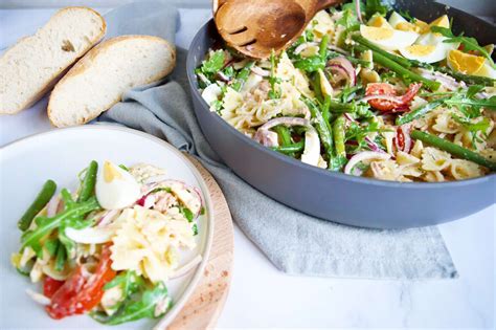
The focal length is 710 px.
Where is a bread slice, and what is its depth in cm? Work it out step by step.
Location: (109, 77)
Edge pixels: (48, 113), (167, 42)
Span in pixels = sqrt((167 - 48)^2 + (113 - 42)^2) = 139 px
True span: about 12.1 cm
Depth = focal length * true span / span in pixels = 710 * 12.1 / 139 = 61.8 cm
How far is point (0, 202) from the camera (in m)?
0.519
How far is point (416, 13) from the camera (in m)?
0.709
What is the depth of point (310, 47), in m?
0.644
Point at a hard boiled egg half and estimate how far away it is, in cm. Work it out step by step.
Location: (430, 45)
Edge pixels: (409, 59), (448, 26)
Span in pixels = sqrt((448 - 409)^2 + (59 - 26)^2) = 51 px
True span: about 4.6 cm
Depth = focal length * true span / span in pixels = 710 * 4.6 / 51 = 64.0 cm
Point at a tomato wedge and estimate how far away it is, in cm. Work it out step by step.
Location: (82, 289)
Edge pixels: (50, 316), (111, 262)
Span in pixels = sqrt((111 - 50)^2 + (316 - 262)^2) = 81 px
True span: about 5.2 cm
Depth = focal length * true span / span in pixels = 710 * 5.2 / 81 = 45.6 cm
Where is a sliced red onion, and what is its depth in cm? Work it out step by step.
Location: (363, 158)
Edge pixels: (344, 169), (386, 153)
Span in pixels = sqrt((386 - 344)^2 + (169 - 153)^2) = 45 px
True span: about 3.4 cm
Depth = focal length * true span / span in pixels = 710 * 3.4 / 45 = 53.6 cm
